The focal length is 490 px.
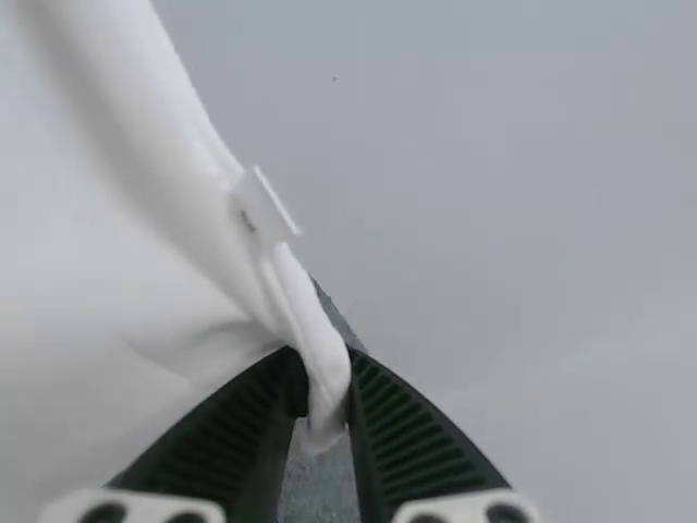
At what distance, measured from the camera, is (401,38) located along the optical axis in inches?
15.29

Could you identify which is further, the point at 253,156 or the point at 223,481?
the point at 253,156

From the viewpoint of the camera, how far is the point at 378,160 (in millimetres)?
451

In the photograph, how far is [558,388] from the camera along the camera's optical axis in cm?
56.7

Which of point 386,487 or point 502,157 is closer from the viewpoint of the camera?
point 386,487

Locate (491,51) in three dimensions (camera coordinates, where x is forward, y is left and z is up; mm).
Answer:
(392, -105, 167)

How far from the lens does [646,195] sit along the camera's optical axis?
0.465m

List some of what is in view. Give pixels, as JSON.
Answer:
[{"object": "white shirt", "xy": [141, 217]}]

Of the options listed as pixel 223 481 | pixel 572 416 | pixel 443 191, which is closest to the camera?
pixel 223 481

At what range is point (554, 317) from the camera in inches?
22.46

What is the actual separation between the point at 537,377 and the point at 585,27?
0.380m

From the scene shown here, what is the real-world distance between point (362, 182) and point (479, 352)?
0.280 meters

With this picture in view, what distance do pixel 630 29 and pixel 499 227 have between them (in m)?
0.195

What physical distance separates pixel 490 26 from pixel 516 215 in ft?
0.582

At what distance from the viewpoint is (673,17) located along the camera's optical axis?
376 mm

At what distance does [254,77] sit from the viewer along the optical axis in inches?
16.08

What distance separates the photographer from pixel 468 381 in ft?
2.038

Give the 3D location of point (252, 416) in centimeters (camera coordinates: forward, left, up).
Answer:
(9.8, 2.1, -3.1)
